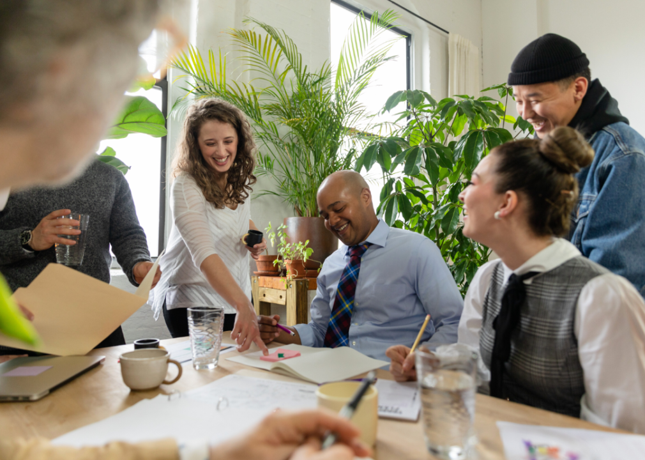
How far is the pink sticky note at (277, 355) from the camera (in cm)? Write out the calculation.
Endpoints: (260, 359), (298, 351)
Real size: about 10.8 cm
Size in pixels = sqrt((298 - 260)^2 + (359 - 351)^2) = 39 px
Focal length: about 440 px
Depth = focal length * real size / size in pixels = 440 * 10.8 / 39 = 121.8 cm
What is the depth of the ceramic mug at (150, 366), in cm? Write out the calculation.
Endpoints: (121, 369), (182, 369)
Real size: about 13.1 cm
Size in pixels = 182 - 121 = 61 px
Depth = focal length * real size / size in pixels = 440 * 13.1 / 61 = 94.5 cm
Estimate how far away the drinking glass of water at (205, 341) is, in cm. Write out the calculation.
Endpoints: (205, 306), (207, 368)
Real size: about 15.8 cm
Size in pixels = sqrt((207 - 205)^2 + (368 - 306)^2) = 62 px
Depth = focal length * real size / size in pixels = 440 * 15.8 / 62 = 112.1 cm
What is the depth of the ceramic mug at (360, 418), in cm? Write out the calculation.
Endpoints: (316, 389), (376, 437)
Real size: about 11.9 cm
Size in pixels = sqrt((376 - 316)^2 + (437 - 389)^2) = 77 px
Depth = focal length * real size / size in pixels = 440 * 11.9 / 77 = 68.0 cm
